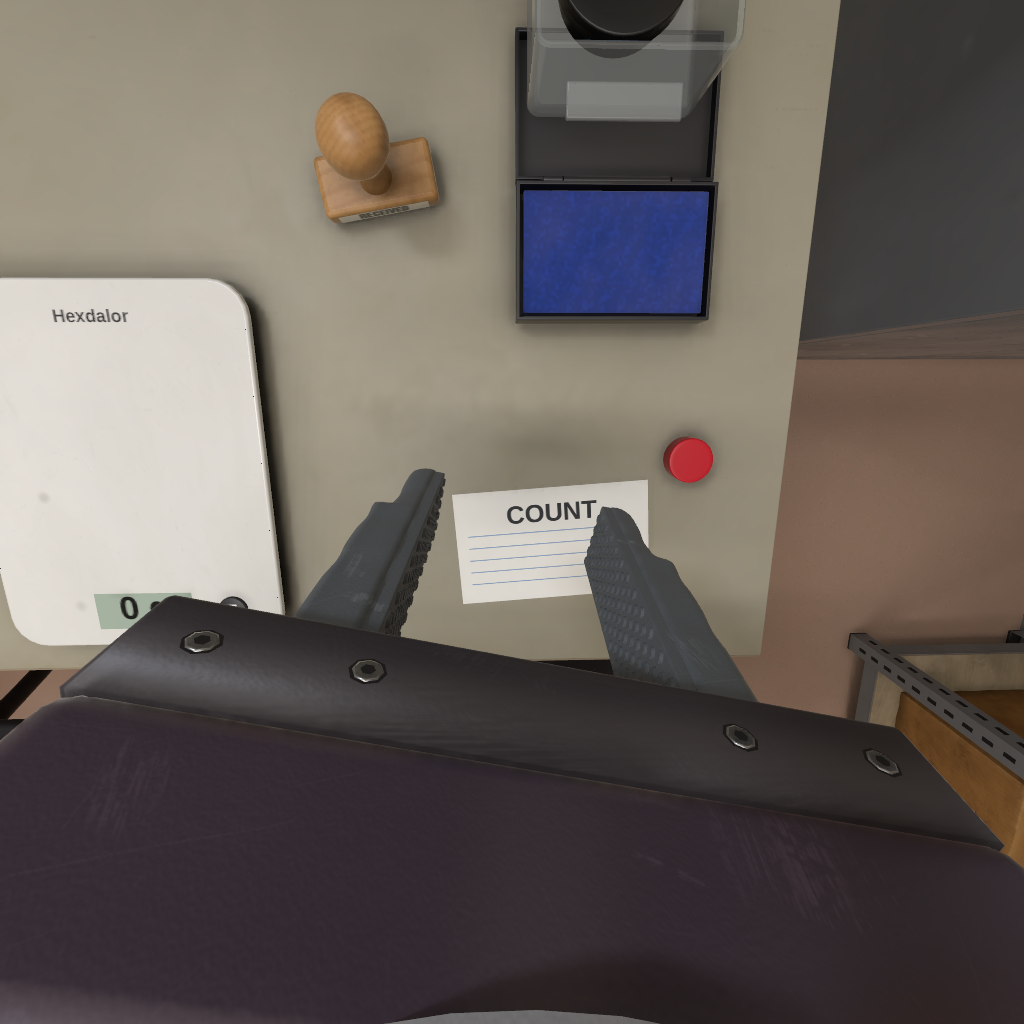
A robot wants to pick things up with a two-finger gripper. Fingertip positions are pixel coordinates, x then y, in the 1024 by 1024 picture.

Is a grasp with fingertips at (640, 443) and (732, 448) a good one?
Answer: Yes

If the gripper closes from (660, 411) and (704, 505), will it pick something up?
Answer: Yes

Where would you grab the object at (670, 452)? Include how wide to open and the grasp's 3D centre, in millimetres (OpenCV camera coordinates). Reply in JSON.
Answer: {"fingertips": [[668, 494], [701, 420]], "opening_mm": 50, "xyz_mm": [110, -34, 331]}

